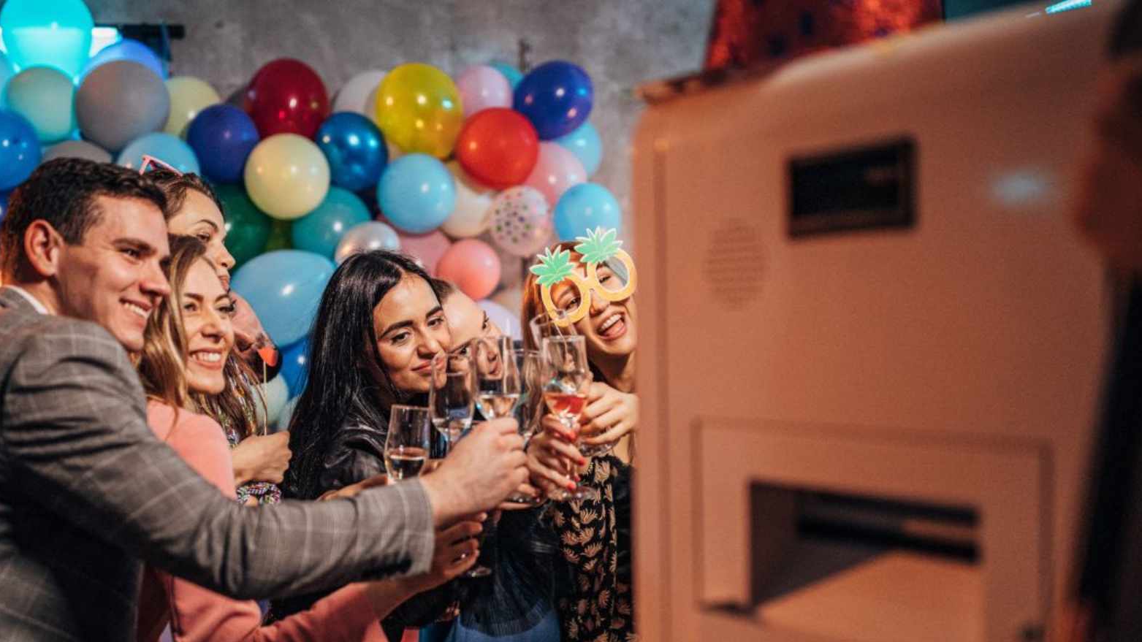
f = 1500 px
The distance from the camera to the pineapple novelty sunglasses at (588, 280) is 8.6 feet.
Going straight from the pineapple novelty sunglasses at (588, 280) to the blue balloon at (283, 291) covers 4.6 feet.
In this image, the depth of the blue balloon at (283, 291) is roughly 12.7 feet.
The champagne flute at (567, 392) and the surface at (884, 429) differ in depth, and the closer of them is the surface at (884, 429).
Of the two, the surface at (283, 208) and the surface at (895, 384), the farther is the surface at (283, 208).
